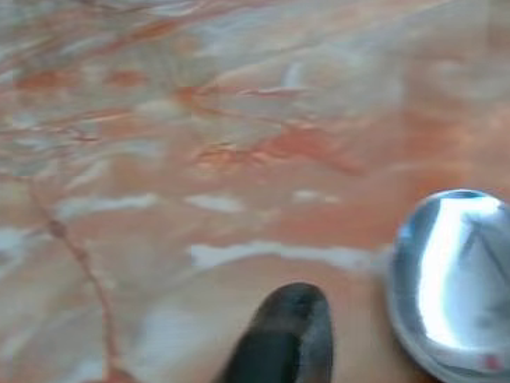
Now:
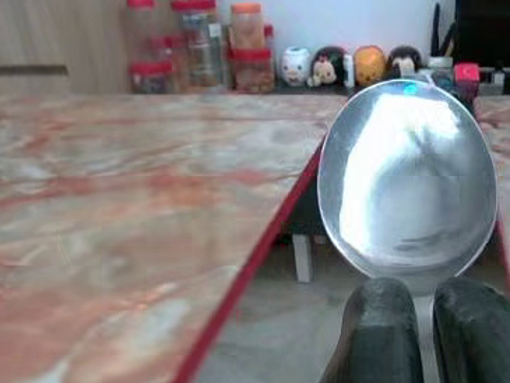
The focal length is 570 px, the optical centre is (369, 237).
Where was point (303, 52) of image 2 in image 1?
out of view
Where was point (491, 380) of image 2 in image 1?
on the gripper
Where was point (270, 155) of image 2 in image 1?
out of view
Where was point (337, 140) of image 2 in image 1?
moved
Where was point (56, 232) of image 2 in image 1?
[290, 48]
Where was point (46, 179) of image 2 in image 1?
out of view
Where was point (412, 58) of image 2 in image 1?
out of view
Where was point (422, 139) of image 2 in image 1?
out of view
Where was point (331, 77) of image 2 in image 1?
out of view
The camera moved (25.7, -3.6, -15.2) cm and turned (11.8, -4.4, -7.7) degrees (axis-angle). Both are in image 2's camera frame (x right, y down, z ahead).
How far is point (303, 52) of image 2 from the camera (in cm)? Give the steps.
Match in image 1: out of view, so can't triangulate
Estimated depth ≈ 159.5 cm
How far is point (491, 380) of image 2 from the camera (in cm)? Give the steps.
Match in image 1: it moves with the camera, so can't triangulate
Estimated depth ≈ 6.8 cm
